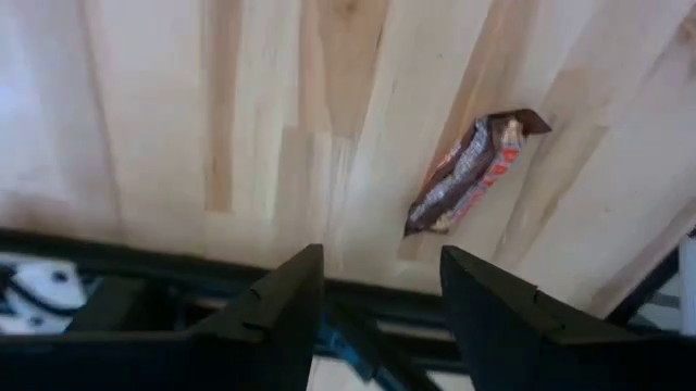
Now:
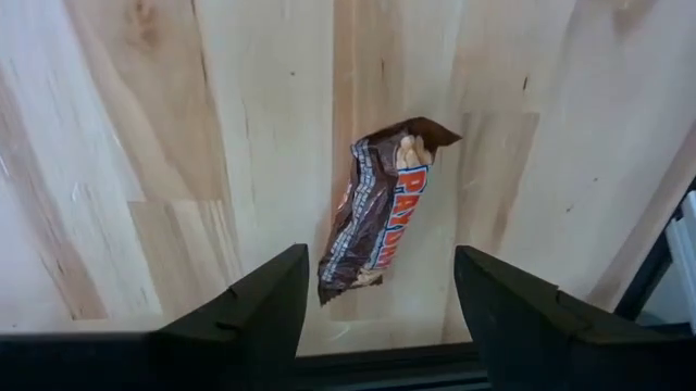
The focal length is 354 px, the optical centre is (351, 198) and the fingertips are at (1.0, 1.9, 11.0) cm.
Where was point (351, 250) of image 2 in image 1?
[445, 198]
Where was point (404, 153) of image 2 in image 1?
[509, 132]
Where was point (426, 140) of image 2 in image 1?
[524, 127]
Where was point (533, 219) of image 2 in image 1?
[578, 209]
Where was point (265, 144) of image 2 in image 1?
[401, 105]
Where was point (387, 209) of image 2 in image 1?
[483, 172]
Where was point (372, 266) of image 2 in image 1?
[452, 215]
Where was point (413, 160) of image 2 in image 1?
[514, 139]
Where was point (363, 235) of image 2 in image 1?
[457, 188]
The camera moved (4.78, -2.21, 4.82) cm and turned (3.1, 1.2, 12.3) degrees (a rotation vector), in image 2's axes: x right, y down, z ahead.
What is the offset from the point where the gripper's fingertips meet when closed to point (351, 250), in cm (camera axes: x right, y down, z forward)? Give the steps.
Same point in image 1: (445, 198)
Lens distortion: small
Corrected for the turn = (445, 198) rotated by (-3.1, -1.2, -12.3) degrees = (437, 198)
Parallax in x = 437 - 351 = 86 px
Pixels from centre = 437 - 351 = 86 px
Depth = (focal length * move right - pixels from centre * move ahead) / parallax = (354 * 4.78 - 86 * 4.82) / 86 = (1692.12 - 414.52) / 86 = 1277.6 / 86 = 14.9 cm
Right of the camera = (x - centre x) * depth / focal length = (351 - 351) * 14.9 / 354 = 0.0 cm
Down from the camera = (y - centre y) * depth / focal length = (250 - 198) * 14.9 / 354 = 2.2 cm
From the fingertips = (right, down, depth) - fingertips = (0.0, 2.2, 14.9) - (1.0, 1.9, 11.0) = (-1.0, 0.3, 3.9) cm
Between the fingers? no
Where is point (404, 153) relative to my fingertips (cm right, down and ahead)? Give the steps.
Same point in image 1: (509, 132)
Lens distortion: small
Corrected for the turn = (509, 132) rotated by (-3.1, -1.2, -12.3) degrees = (483, 121)
Parallax in x = 483 - 404 = 79 px
Pixels from centre = 483 - 351 = 132 px
Depth = (focal length * move right - pixels from centre * move ahead) / parallax = (354 * 4.78 - 132 * 4.82) / 79 = (1692.12 - 636.24) / 79 = 1055.88 / 79 = 13.4 cm
Right of the camera = (x - centre x) * depth / focal length = (404 - 351) * 13.4 / 354 = 2.0 cm
Down from the camera = (y - centre y) * depth / focal length = (153 - 198) * 13.4 / 354 = -1.7 cm
From the fingertips = (right, down, depth) - fingertips = (2.0, -1.7, 13.4) - (1.0, 1.9, 11.0) = (1.0, -3.6, 2.4) cm
Between the fingers? no
